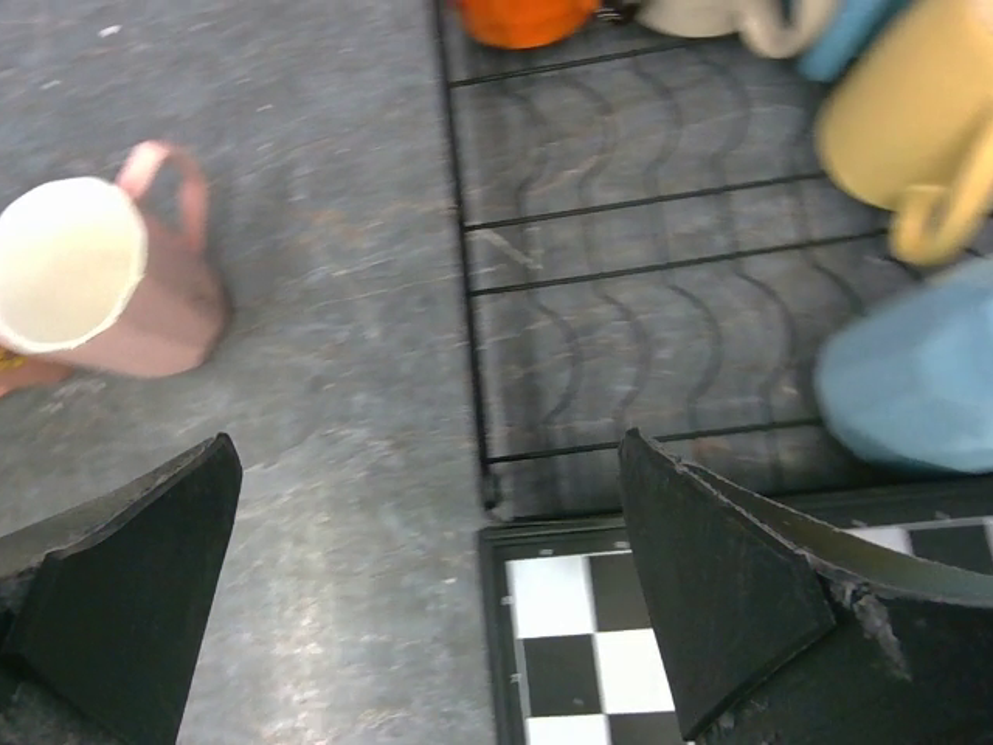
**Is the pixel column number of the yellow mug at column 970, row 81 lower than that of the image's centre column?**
No.

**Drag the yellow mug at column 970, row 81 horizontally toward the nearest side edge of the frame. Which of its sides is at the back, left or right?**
Left.

